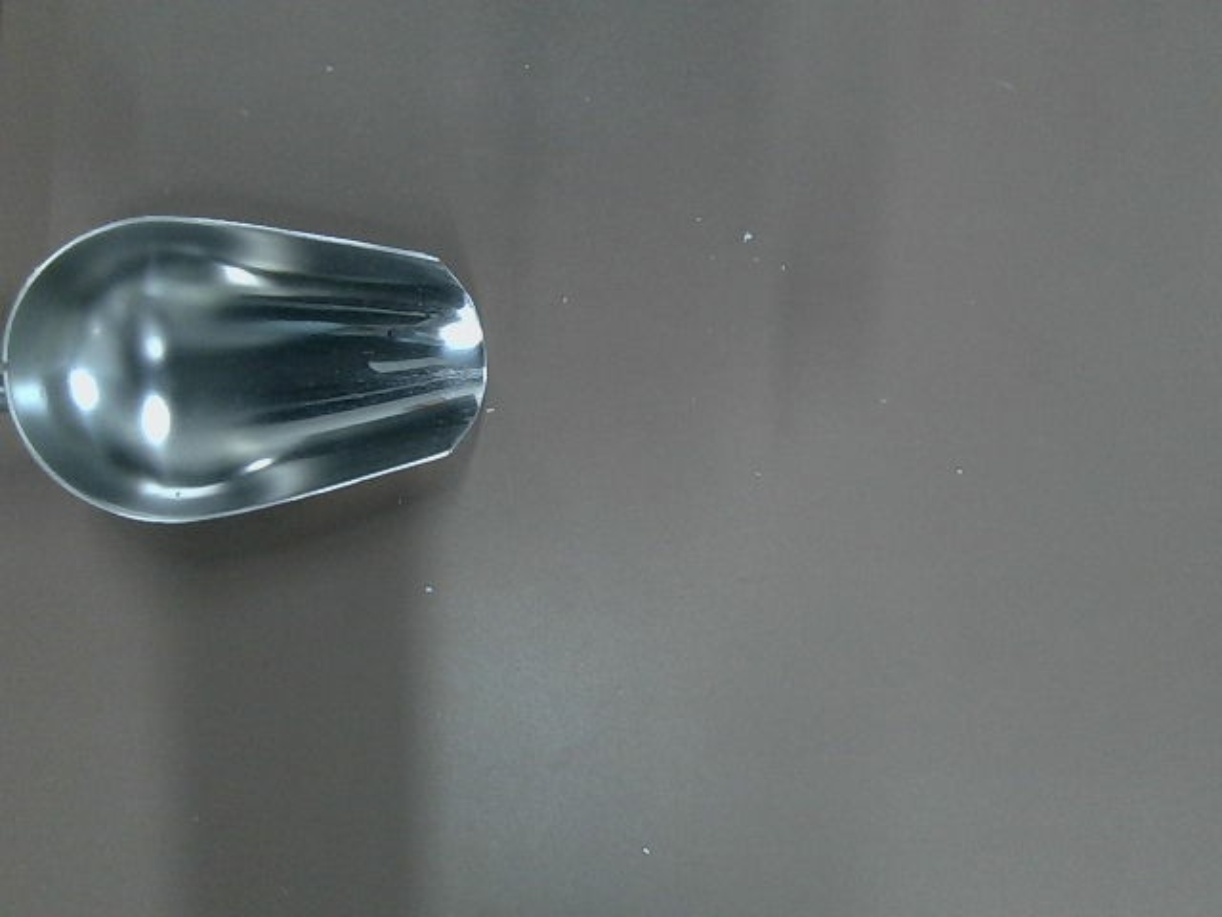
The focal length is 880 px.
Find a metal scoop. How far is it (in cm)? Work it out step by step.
Pixel: (205, 367)
Opposite edges: (242, 224), (242, 511)
Span in the image = 511 - 224 = 287 px
Real span ≈ 9.4 cm
Distance = focal length * real span / span in the image = 880 * 9.4 / 287 = 28.8 cm
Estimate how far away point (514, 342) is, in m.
0.326
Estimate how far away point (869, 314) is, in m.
0.330
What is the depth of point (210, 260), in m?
0.288
